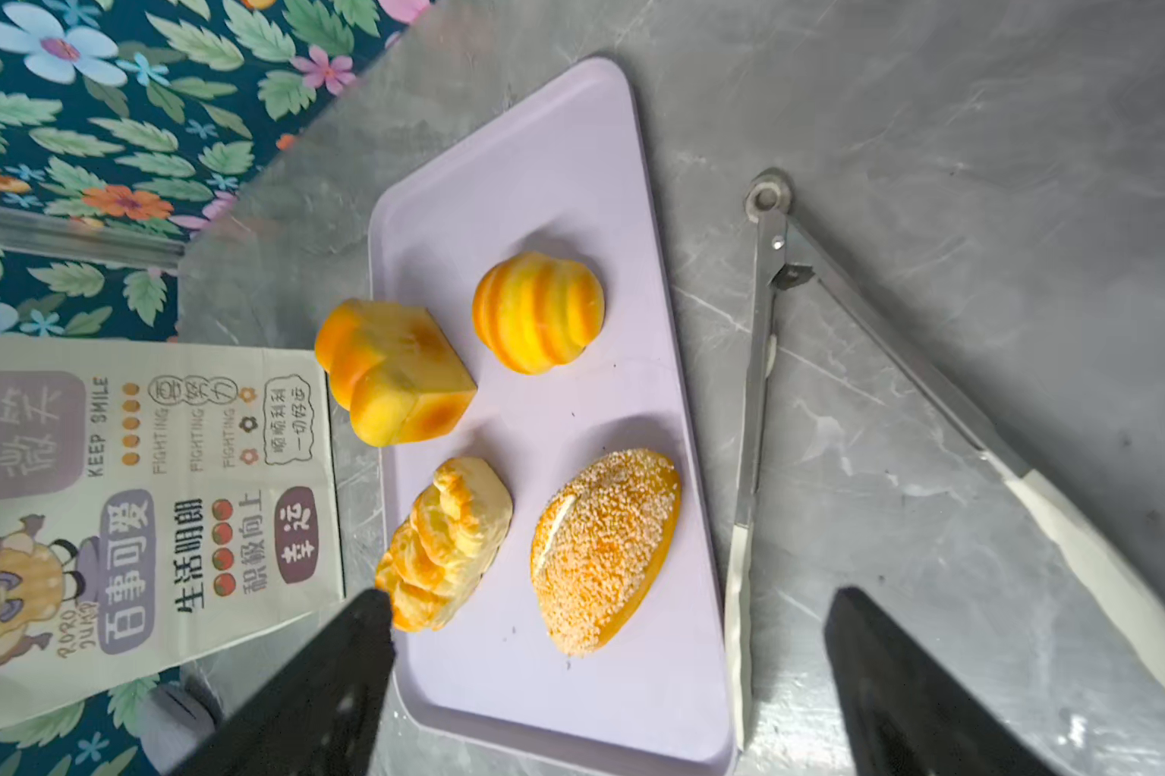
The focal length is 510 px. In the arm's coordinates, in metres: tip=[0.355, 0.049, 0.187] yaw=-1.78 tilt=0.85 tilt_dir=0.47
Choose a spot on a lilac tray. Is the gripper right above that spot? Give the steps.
Lilac tray: at (544, 180)
Where the gripper would land: (818, 497)
Error right in the image ~ -0.161 m
Error up in the image ~ 0.180 m
Image right, in the arm's axes = (cos(yaw), sin(yaw)) = (cos(-1.78), sin(-1.78)) = (-0.208, -0.978)
Image up, in the arm's axes = (-sin(yaw), cos(yaw)) = (0.978, -0.208)
Move = error right * image right + error up * image up = -0.161 * (-0.208, -0.978) + 0.180 * (0.978, -0.208) = (0.210, 0.120) m
New position = tip + move = (0.355, 0.049) + (0.210, 0.120) = (0.565, 0.169) m
Distance to move = sqrt(0.210**2 + 0.120**2) = 0.242 m
Lined up (within 0.02 m)? 0.242 >= 0.02, so no
